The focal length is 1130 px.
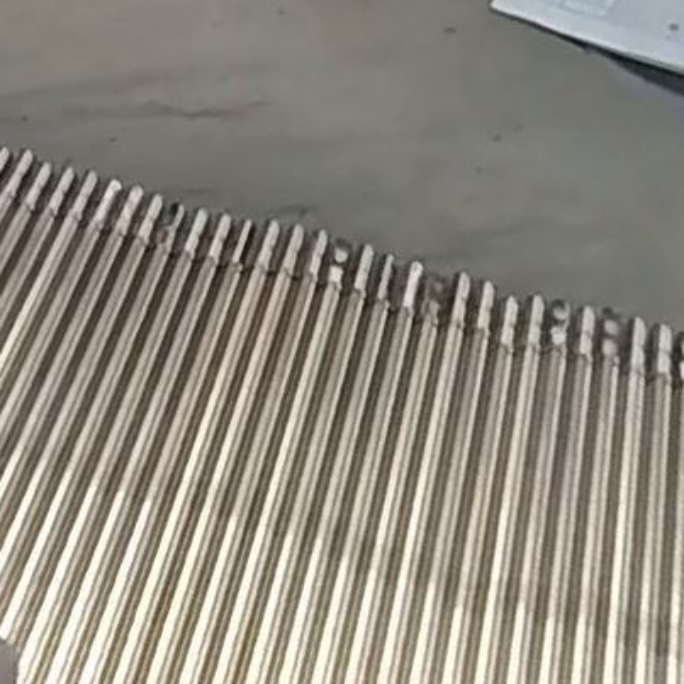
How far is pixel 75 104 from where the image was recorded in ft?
1.286

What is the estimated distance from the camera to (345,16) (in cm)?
43.3

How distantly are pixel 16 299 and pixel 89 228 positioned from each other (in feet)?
0.109

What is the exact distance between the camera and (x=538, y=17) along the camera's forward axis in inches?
17.39

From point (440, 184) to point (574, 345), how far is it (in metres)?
0.073

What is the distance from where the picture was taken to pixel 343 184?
386mm

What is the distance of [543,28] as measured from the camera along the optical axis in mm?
440

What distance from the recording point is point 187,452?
328 millimetres

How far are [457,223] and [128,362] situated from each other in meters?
0.120

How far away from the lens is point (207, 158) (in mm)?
387

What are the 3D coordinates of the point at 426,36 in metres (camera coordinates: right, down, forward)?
(0.033, -0.119, 0.435)

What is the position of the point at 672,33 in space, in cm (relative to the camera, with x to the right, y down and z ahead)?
(12.6, -11.8, 43.0)

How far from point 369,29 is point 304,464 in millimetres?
186

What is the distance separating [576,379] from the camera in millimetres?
353

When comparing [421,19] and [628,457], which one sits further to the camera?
[421,19]

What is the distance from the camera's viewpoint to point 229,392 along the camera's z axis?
13.35 inches

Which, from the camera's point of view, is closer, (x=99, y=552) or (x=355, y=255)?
(x=99, y=552)

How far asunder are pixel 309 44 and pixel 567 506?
0.198m

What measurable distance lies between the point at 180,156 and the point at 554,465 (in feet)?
0.526

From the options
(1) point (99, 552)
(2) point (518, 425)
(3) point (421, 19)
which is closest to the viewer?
(1) point (99, 552)

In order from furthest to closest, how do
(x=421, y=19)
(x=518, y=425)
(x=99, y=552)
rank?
(x=421, y=19) → (x=518, y=425) → (x=99, y=552)

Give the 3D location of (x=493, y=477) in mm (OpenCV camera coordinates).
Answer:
(43, 38, 334)
